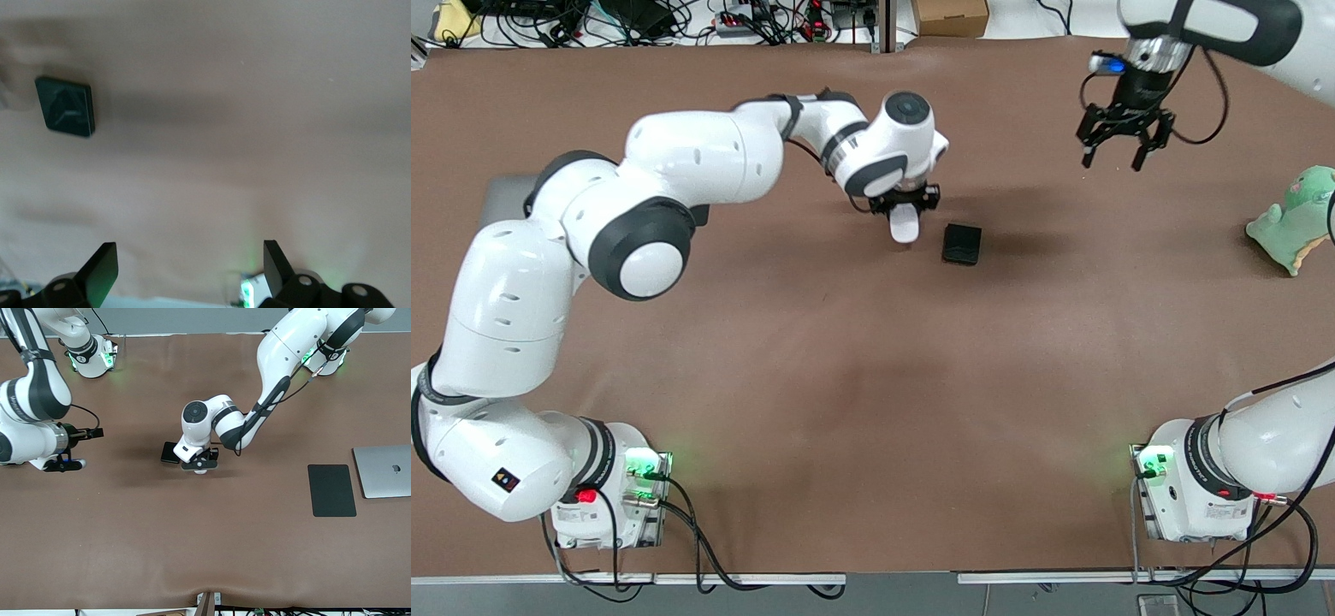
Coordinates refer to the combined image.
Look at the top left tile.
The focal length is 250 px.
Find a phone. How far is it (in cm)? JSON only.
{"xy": [66, 107], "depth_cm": 35.4}
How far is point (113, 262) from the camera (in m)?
0.144
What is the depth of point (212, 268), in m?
0.590
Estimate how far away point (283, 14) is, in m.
0.269
